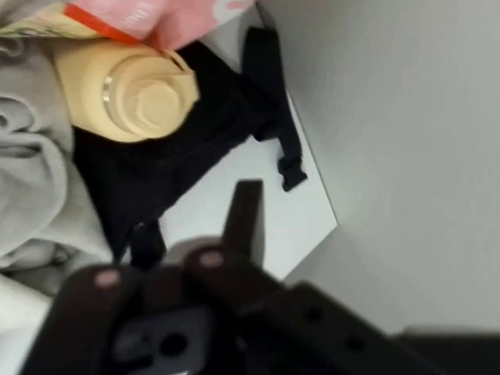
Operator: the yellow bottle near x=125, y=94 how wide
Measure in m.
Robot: approximately 0.084 meters
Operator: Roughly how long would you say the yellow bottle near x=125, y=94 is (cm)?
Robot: approximately 12.2 centimeters
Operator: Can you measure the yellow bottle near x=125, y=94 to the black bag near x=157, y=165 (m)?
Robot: approximately 0.190 meters
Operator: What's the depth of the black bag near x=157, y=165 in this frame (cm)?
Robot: approximately 64.5 centimeters
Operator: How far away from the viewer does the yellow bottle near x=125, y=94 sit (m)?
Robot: approximately 0.468 meters
